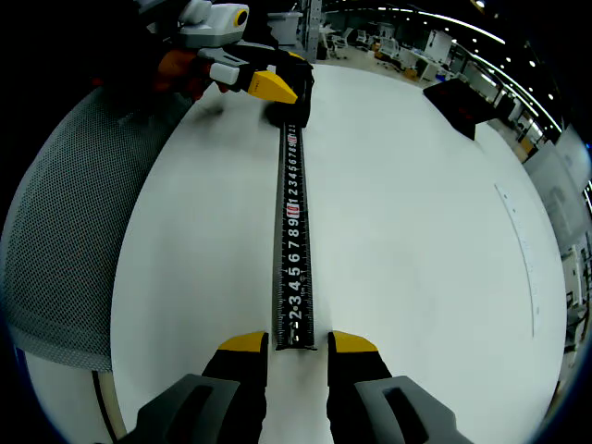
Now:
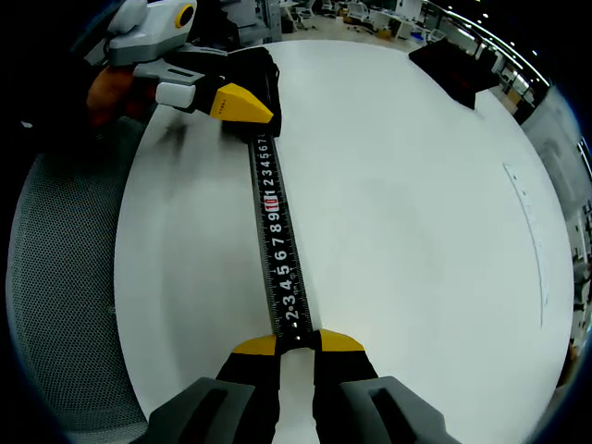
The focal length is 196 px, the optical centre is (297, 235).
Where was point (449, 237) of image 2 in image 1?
[436, 215]
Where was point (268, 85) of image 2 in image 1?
[306, 87]
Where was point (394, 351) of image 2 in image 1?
[387, 296]
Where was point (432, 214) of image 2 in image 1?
[421, 195]
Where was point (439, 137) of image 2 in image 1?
[434, 149]
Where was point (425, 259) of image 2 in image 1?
[414, 225]
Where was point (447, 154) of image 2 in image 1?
[439, 161]
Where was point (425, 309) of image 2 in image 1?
[416, 265]
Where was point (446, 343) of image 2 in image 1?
[438, 306]
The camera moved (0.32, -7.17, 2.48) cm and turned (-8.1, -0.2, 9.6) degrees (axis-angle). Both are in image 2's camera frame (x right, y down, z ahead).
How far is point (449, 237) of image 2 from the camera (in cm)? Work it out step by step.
Match in image 1: (436, 215)
Lens distortion: too large to triangulate
Depth: about 14.2 cm
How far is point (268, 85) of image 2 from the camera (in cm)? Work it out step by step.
Match in image 1: (306, 87)
Lens distortion: too large to triangulate
Depth: about 14.0 cm
